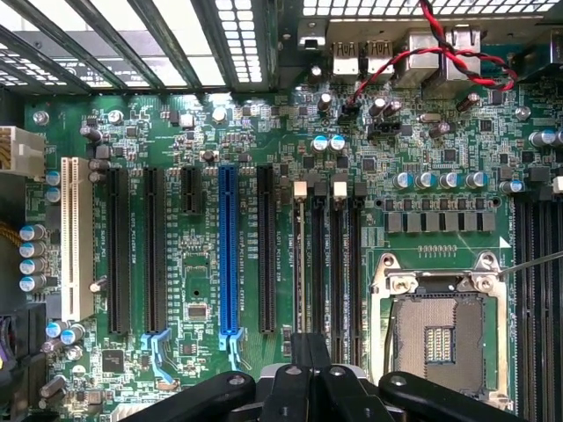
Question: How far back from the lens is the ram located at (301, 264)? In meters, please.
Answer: 0.190 meters.

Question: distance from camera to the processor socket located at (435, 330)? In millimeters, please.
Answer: 191 millimeters.

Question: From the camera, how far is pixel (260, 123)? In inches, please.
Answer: 7.7 inches.

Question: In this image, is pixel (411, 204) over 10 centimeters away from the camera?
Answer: Yes.

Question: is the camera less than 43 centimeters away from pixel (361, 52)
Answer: Yes.

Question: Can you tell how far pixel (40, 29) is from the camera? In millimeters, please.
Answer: 130 millimeters.

